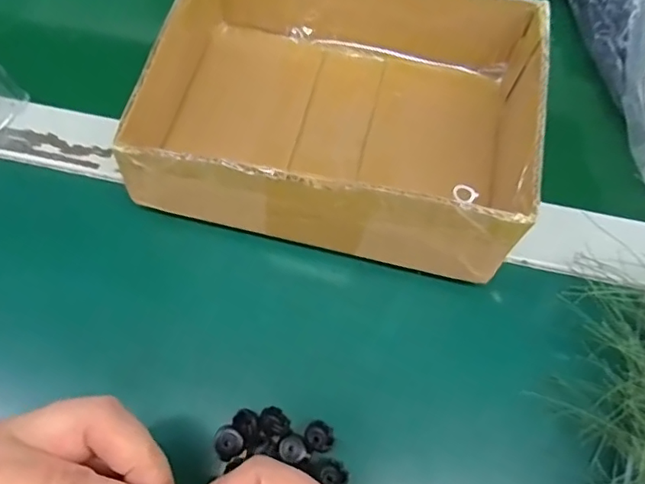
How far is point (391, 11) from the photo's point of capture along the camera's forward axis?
354mm

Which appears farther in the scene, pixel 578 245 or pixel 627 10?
pixel 627 10

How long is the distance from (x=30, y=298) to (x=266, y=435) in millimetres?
169

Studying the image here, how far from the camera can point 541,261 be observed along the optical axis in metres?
0.317

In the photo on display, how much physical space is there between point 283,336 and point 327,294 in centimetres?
3.5

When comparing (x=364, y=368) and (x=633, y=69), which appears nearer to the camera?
(x=364, y=368)

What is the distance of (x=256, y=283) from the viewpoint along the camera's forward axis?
1.019 feet

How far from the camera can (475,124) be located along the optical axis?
1.151 feet

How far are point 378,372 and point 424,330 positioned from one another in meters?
0.034

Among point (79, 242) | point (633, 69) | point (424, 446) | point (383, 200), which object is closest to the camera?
point (383, 200)

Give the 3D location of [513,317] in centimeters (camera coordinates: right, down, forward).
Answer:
(10.3, 4.2, 30.3)

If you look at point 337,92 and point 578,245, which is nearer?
point 578,245

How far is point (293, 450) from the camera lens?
0.262 meters

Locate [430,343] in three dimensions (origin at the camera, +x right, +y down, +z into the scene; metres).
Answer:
(0.058, 0.056, 0.299)

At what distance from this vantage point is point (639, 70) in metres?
0.356

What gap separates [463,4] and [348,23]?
72 mm

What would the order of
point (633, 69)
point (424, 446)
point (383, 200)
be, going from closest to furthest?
point (383, 200), point (424, 446), point (633, 69)

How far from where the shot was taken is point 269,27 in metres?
0.381

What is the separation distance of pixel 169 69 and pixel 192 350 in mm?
162

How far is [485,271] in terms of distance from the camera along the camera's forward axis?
28.9cm

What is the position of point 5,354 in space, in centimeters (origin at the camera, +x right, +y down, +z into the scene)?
(-18.9, 6.7, 30.6)

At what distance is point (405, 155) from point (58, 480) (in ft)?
0.840

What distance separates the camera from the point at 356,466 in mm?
285
